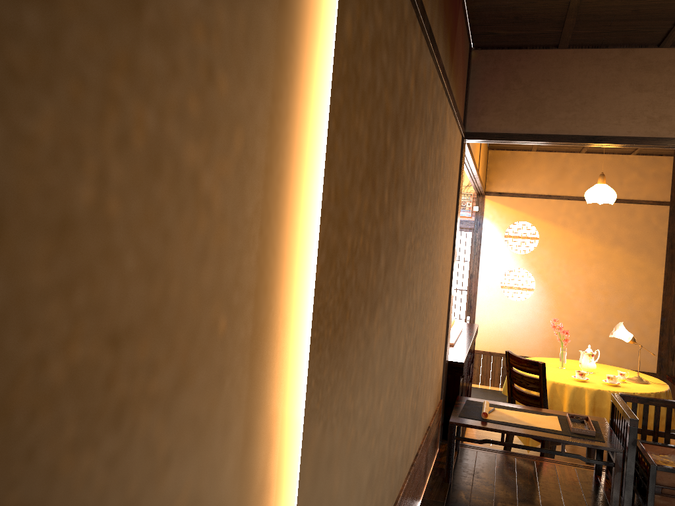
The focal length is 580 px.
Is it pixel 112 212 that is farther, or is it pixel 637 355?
pixel 637 355

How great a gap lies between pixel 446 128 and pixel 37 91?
2563mm

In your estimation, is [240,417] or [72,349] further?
[240,417]

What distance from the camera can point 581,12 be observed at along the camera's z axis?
10.3 feet

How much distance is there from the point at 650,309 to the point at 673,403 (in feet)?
13.2

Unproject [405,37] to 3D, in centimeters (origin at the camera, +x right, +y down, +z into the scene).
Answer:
(20, -58, 169)

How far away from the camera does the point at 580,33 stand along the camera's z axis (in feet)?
11.3

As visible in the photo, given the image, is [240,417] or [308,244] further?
[308,244]

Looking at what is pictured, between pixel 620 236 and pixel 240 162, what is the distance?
7207 millimetres

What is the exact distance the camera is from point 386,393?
72.7 inches

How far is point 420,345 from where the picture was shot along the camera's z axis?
8.38 ft

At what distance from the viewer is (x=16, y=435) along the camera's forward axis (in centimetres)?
48

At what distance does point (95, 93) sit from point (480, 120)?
3518 millimetres

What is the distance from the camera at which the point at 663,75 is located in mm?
3516

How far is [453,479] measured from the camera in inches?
128

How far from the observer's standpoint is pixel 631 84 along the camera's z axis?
3.56 m

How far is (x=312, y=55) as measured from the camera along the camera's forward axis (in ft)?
3.72

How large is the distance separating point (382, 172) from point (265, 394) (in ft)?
2.34

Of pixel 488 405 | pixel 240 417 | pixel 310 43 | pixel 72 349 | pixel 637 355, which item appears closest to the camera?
pixel 72 349

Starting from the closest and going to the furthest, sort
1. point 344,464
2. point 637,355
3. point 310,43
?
point 310,43
point 344,464
point 637,355

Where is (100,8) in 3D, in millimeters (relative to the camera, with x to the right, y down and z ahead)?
(-217, -209, 536)

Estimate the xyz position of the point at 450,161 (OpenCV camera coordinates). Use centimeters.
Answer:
(62, -41, 318)

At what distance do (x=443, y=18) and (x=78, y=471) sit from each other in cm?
233
